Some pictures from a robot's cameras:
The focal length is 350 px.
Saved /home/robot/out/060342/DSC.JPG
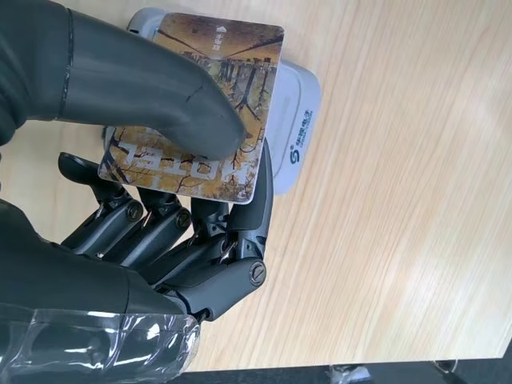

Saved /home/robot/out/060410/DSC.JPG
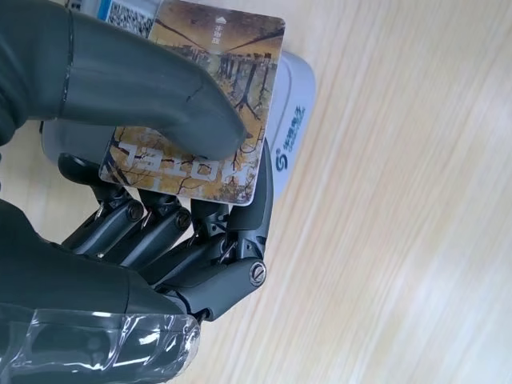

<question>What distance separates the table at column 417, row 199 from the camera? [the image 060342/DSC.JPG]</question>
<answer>12.7 inches, roughly.</answer>
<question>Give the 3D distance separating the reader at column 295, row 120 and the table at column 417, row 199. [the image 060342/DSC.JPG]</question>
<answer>Just about 6.5 inches.</answer>
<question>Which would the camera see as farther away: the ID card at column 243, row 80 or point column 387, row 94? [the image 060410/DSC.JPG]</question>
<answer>That would be point column 387, row 94.</answer>
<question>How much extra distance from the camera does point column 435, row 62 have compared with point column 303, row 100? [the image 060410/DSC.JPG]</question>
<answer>Roughly 2.0 inches farther from the camera.</answer>
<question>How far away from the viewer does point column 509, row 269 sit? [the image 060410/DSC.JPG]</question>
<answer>Estimated at 13.5 inches.</answer>
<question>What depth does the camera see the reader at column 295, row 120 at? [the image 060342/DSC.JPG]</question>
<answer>Looks like 8.8 inches.</answer>
